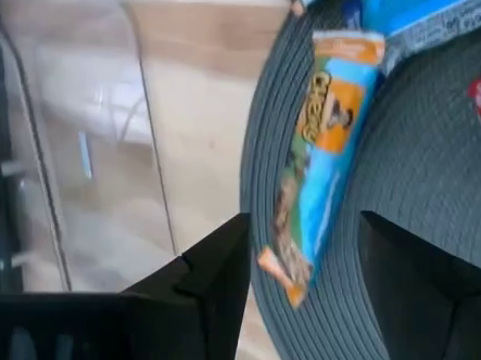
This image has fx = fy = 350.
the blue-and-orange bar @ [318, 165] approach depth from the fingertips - 5 cm
